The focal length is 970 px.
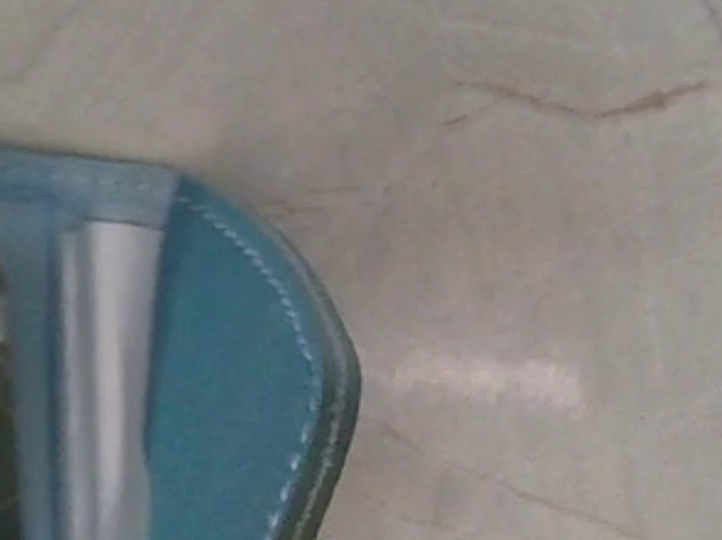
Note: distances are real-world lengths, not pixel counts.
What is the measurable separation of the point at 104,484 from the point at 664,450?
0.08 meters

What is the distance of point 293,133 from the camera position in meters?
0.13

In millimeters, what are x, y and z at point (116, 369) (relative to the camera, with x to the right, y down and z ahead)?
(-35, 14, 136)

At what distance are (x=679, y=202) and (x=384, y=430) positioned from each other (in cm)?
5.1

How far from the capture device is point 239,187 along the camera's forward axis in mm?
129

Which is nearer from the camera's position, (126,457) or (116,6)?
(116,6)

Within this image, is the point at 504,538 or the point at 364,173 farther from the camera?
the point at 504,538

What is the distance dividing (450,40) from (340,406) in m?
0.05

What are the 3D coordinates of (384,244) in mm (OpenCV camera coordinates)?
(3, -3, 131)

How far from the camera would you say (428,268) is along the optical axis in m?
0.13

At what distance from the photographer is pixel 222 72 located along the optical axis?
0.12 m

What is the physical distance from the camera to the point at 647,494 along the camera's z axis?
0.14m

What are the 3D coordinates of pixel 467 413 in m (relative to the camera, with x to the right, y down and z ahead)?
(0.015, 0.021, 0.140)

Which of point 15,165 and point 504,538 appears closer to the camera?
point 15,165

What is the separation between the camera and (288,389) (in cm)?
12.6

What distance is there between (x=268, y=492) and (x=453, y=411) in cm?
3.1

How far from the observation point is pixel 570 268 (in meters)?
0.13

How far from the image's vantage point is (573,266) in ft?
0.43

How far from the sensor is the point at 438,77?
0.401ft

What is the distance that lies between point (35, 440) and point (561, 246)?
0.261ft
